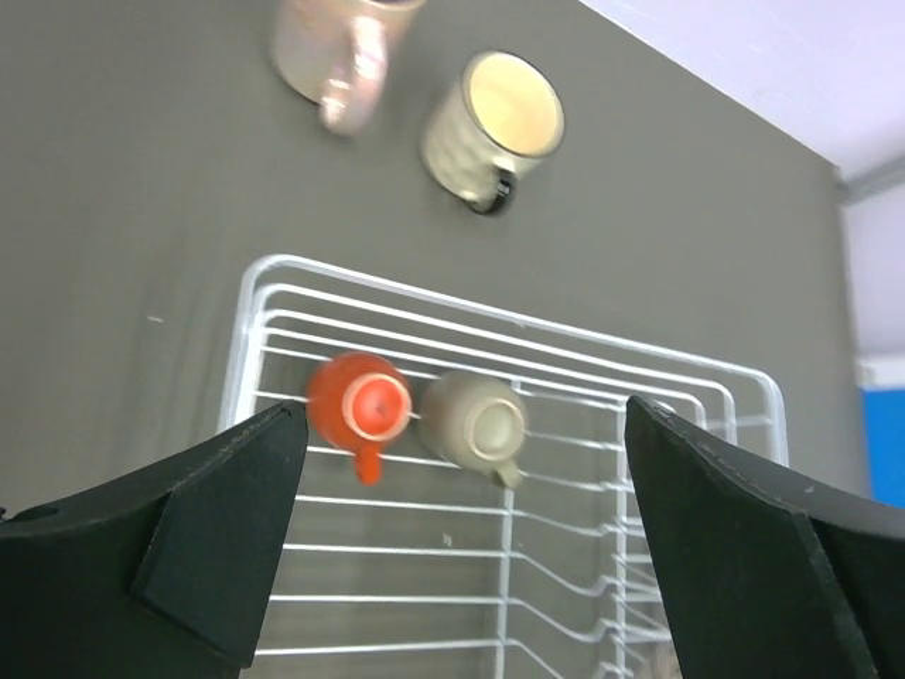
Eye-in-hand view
Could you work out the 3D offset from the gripper's fingertips to the handle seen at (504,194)? Three numbers please, in centimeters, along the camera axes: x right, y down, z forward. Answer: 3.2, -12.8, 26.1
Vector, fingertips to the cream mug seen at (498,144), camera axes x right, y down, z forward, centimeters. Answer: 2.7, -16.1, 25.1
